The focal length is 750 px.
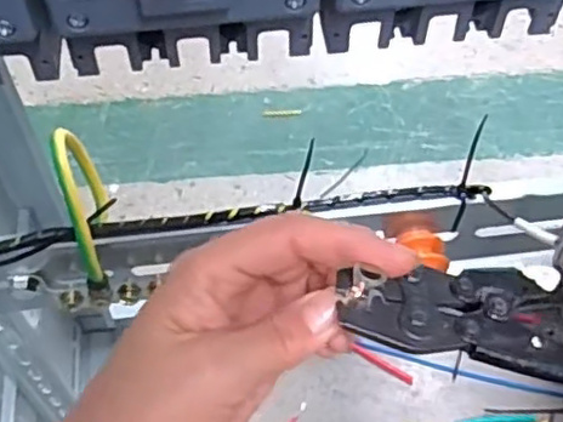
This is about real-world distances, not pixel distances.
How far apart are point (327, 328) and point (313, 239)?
1.43 inches

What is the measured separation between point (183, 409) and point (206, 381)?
1.2 cm

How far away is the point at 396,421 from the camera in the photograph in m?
0.815

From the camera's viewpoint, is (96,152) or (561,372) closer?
(561,372)

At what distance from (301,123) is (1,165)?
1.641 feet

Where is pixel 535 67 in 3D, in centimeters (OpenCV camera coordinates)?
(36.8, -20.8, 108.9)

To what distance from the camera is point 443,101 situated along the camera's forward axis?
1062mm

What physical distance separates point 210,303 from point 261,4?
0.116 metres

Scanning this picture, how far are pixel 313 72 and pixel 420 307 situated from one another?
32.97 inches

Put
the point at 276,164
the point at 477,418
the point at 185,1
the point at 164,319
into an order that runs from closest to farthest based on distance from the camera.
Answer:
the point at 185,1 < the point at 164,319 < the point at 477,418 < the point at 276,164

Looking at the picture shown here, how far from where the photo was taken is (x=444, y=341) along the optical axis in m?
0.280

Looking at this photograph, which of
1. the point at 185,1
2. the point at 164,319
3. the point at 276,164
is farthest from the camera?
the point at 276,164

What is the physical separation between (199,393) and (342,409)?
59.2 cm

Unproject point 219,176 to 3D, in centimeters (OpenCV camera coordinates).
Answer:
(-8.4, -4.6, 100.7)

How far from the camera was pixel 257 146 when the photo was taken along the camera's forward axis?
1024 millimetres

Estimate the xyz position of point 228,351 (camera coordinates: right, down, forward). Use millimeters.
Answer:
(-19, 49, 265)

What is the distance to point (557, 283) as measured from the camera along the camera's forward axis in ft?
0.991

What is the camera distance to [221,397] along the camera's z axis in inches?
10.30

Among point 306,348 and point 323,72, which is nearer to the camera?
point 306,348

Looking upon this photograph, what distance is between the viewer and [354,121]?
1.037 metres

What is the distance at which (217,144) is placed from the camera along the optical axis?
3.377 ft

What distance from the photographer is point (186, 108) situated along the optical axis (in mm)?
1064

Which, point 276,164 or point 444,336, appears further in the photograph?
point 276,164
